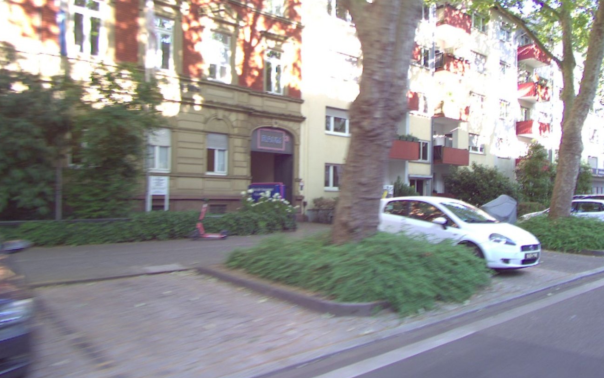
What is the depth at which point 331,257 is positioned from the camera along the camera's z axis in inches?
265

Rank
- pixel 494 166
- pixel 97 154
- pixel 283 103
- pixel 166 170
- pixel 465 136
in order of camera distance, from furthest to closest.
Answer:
pixel 465 136 > pixel 494 166 > pixel 283 103 > pixel 166 170 > pixel 97 154

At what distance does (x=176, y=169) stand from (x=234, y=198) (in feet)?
9.03

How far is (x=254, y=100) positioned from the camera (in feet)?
64.7

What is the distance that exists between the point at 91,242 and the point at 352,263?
8.16m

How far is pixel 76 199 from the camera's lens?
40.6 ft

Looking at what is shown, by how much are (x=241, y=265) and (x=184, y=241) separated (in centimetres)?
509

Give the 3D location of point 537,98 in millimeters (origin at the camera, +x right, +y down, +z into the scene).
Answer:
(19061, -7041, 37452)

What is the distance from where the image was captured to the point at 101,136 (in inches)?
495

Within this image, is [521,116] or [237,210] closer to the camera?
[237,210]

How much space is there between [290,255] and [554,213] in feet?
36.0

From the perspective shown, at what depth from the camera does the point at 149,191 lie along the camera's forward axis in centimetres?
1522

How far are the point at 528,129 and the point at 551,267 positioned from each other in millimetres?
28866

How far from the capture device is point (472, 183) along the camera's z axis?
26.5 m

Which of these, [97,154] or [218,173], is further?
[218,173]

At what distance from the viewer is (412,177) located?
90.4ft

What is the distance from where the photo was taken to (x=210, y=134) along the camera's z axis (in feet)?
60.1

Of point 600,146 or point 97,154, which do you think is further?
point 600,146

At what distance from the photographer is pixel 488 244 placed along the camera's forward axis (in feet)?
29.0

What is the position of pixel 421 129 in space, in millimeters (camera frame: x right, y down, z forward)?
(7172, -3403, 27760)

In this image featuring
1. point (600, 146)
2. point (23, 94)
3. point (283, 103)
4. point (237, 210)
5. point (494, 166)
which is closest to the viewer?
point (23, 94)

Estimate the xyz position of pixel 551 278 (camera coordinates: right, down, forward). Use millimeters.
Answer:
(4719, 1634, 8734)

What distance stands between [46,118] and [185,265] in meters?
5.25
